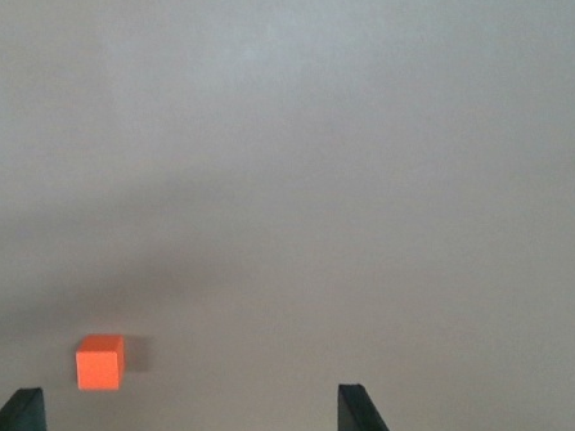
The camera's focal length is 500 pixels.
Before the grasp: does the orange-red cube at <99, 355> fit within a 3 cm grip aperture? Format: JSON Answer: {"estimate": false}
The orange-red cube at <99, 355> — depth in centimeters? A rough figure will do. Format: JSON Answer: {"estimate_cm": 60}
